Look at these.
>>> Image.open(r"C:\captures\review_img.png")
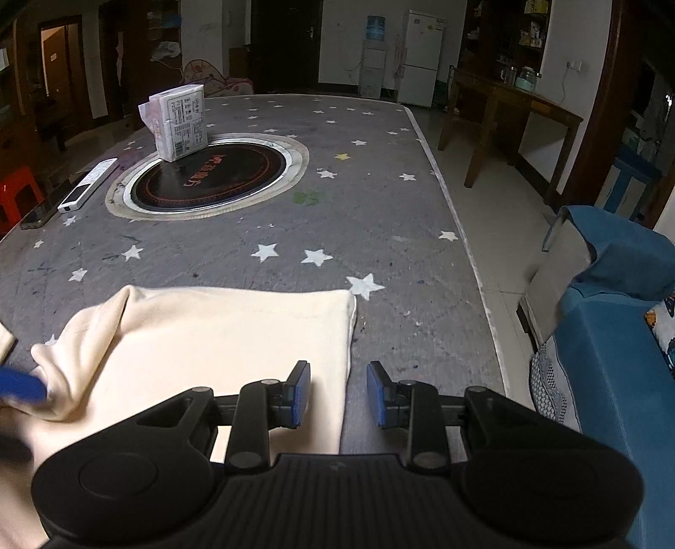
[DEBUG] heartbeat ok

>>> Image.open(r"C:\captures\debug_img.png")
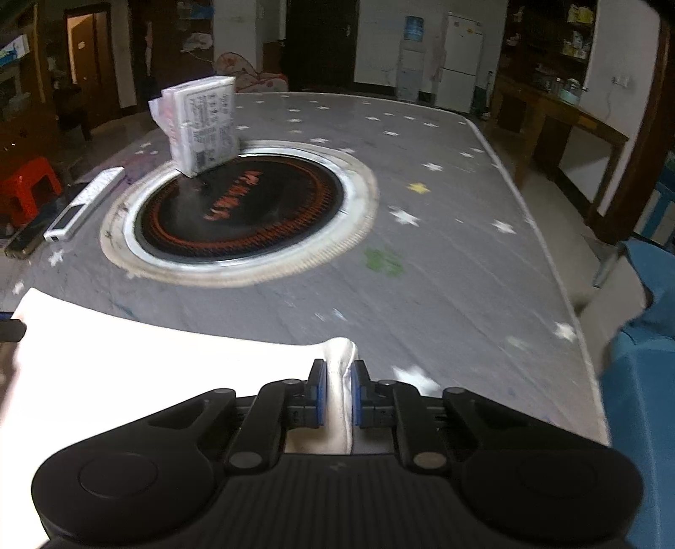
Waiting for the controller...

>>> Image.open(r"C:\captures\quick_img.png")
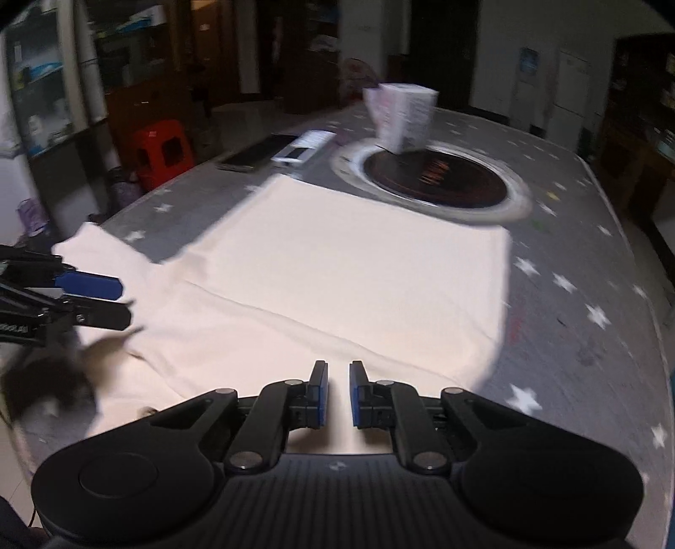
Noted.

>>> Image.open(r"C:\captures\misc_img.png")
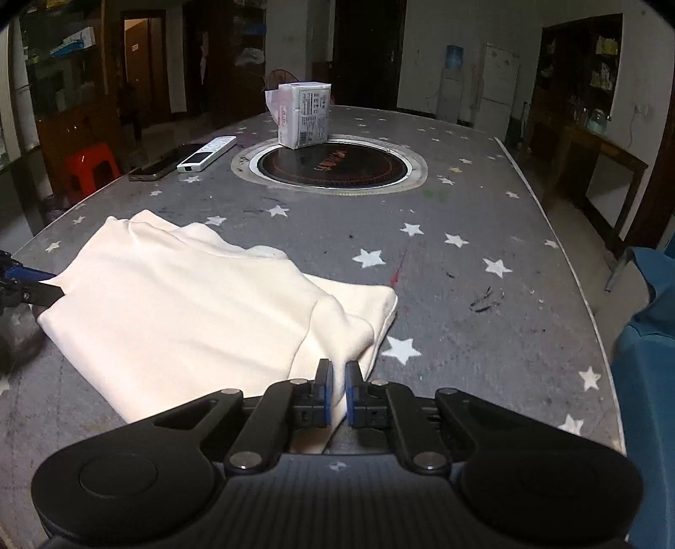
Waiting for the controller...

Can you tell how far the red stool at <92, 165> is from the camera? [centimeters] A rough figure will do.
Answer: 135
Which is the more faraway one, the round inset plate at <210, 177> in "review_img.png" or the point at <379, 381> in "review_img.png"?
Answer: round inset plate at <210, 177> in "review_img.png"
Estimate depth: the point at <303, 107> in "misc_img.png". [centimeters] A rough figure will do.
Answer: 47
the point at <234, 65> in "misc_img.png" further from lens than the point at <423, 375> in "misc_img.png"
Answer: yes
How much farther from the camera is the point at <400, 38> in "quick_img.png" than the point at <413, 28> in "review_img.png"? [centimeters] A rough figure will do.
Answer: 44
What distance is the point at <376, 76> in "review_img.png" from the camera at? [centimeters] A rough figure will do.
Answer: 360
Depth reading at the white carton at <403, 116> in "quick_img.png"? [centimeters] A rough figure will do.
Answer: 45
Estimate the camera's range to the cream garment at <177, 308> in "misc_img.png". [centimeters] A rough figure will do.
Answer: 17
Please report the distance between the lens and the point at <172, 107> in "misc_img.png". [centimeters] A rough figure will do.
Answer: 363
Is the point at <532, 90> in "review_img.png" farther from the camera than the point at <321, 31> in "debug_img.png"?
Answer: no
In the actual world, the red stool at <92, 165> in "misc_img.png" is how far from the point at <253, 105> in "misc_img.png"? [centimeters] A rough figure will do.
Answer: 267
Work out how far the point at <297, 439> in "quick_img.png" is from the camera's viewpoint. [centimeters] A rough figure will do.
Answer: 16
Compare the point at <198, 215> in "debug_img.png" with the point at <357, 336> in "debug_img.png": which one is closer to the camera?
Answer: point at <357, 336> in "debug_img.png"
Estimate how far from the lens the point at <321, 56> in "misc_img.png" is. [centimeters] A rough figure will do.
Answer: 347
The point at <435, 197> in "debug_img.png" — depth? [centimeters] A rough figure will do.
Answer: 33
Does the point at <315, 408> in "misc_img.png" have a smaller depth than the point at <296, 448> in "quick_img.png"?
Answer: yes
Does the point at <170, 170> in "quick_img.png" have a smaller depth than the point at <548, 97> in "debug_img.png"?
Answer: no
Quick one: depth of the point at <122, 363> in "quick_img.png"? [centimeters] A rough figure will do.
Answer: 19
